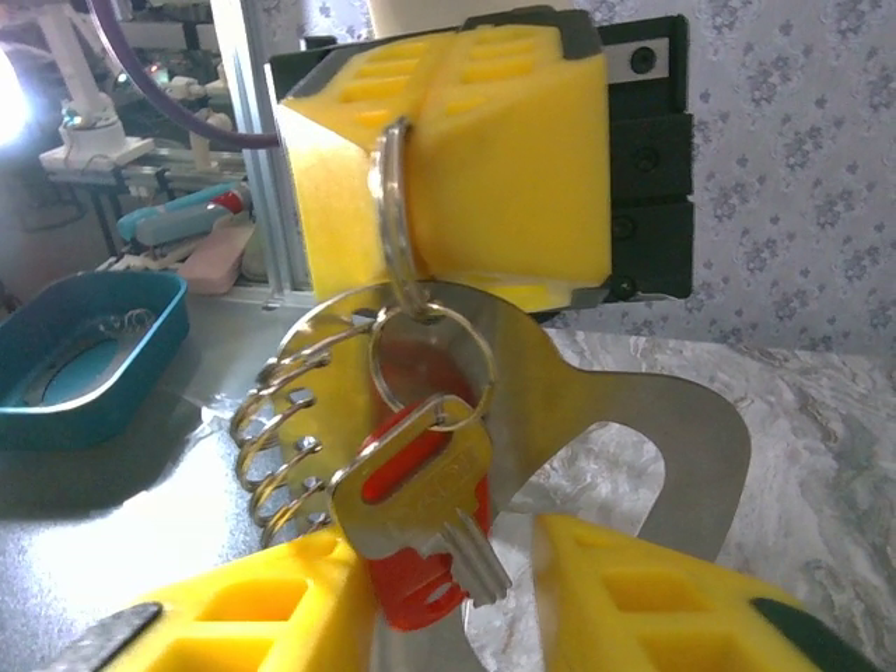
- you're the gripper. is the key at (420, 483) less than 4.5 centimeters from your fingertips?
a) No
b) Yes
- b) Yes
